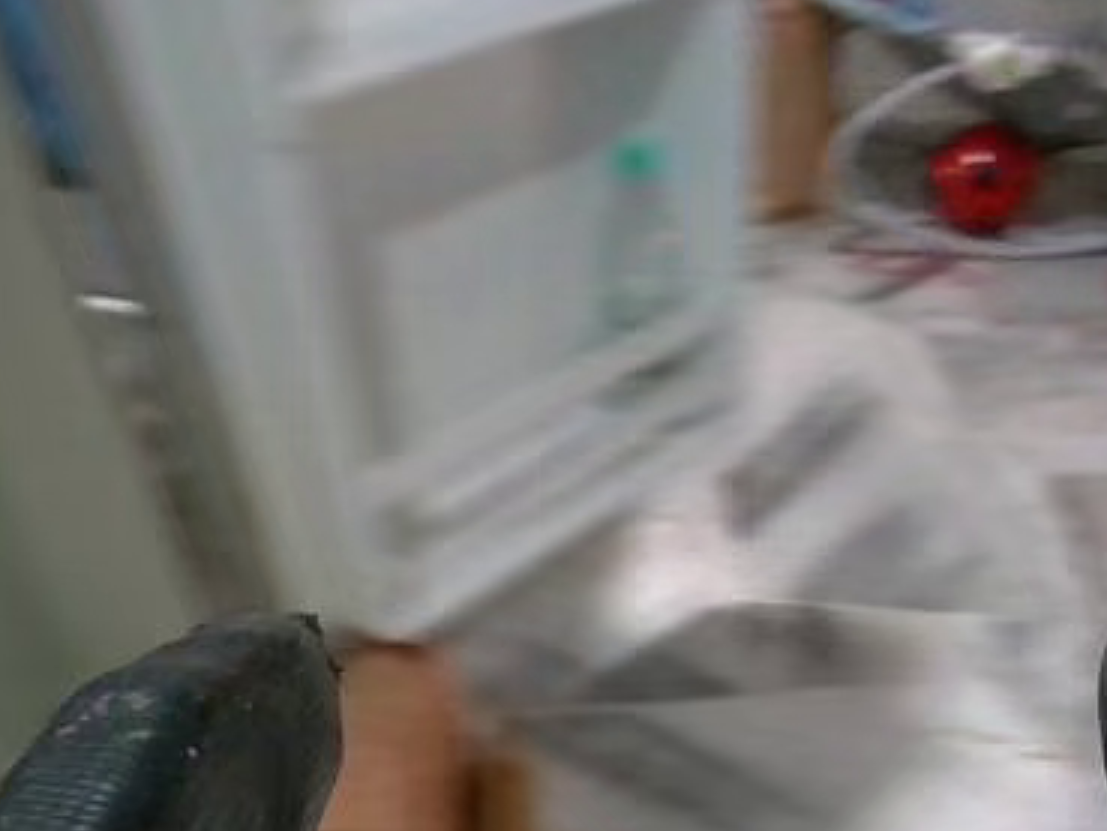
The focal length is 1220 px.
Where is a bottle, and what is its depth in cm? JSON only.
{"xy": [646, 262], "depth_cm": 90.9}
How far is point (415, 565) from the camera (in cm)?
83.1
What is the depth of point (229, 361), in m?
0.659
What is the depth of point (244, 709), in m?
0.078
